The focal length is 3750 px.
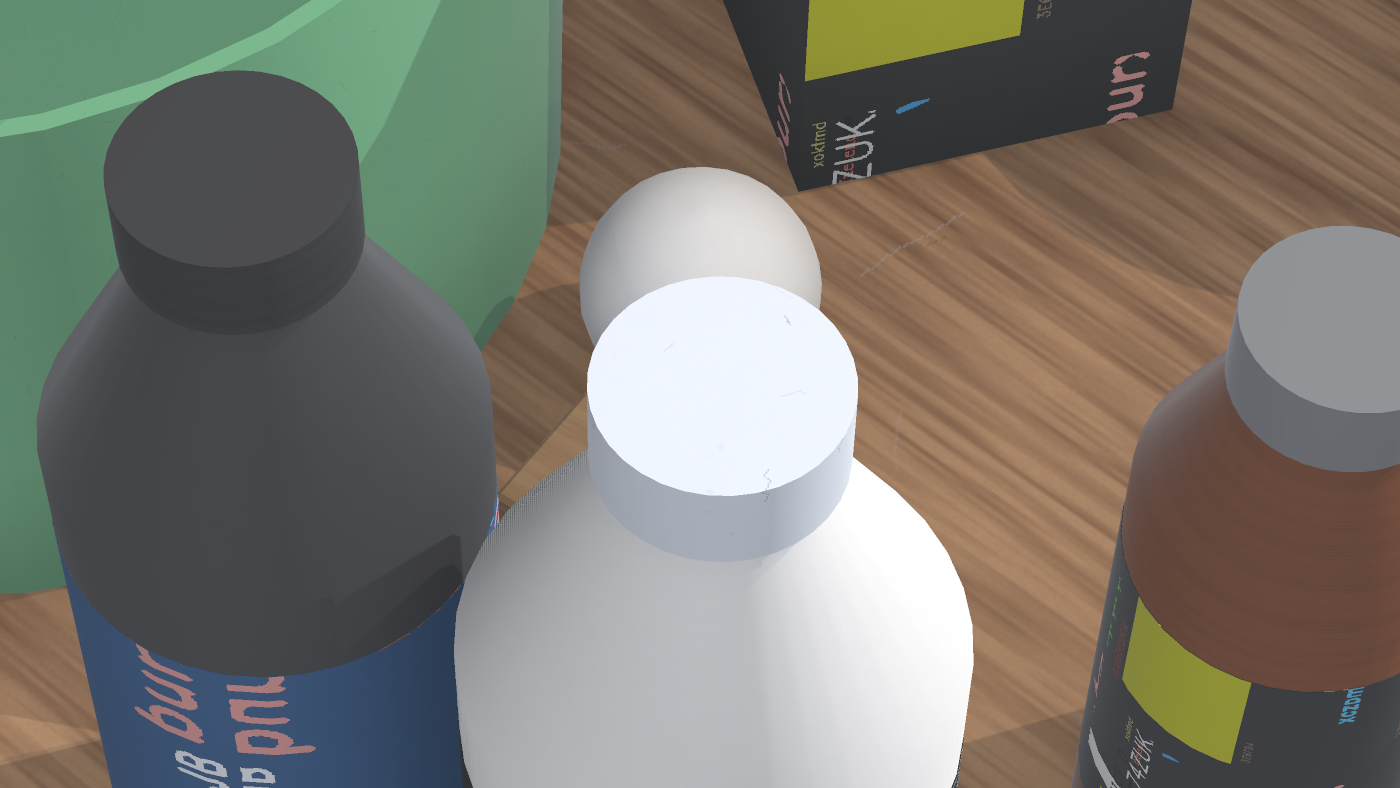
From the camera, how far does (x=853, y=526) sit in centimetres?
43.1

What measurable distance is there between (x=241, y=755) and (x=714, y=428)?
0.11 m

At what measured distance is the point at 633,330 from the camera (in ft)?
1.37

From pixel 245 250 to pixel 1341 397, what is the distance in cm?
13.9

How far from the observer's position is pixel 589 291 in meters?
0.61

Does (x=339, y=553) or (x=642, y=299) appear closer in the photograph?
(x=642, y=299)

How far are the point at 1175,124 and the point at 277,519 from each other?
253mm

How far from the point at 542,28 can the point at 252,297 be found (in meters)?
0.17

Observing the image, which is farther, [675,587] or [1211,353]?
[1211,353]

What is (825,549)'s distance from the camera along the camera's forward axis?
42.6 centimetres

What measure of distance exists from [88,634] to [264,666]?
0.03 m

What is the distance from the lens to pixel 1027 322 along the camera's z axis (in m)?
0.64

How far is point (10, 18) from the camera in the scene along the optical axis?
2.193 ft

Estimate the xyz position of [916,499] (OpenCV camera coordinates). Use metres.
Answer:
(0.036, 0.017, 0.615)

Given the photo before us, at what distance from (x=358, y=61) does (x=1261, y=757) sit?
0.530 feet

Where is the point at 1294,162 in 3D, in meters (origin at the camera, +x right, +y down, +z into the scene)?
(0.105, -0.041, 0.659)

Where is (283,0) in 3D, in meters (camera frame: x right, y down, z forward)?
(-0.075, -0.071, 0.672)

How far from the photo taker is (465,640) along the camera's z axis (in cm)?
45.3

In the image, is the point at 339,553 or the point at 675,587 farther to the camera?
the point at 339,553

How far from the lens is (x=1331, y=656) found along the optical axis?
19.63 inches

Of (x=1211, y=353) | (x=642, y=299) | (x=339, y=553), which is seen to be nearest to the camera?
(x=642, y=299)

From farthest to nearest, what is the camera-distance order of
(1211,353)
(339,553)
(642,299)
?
1. (1211,353)
2. (339,553)
3. (642,299)

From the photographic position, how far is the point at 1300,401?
0.47 metres
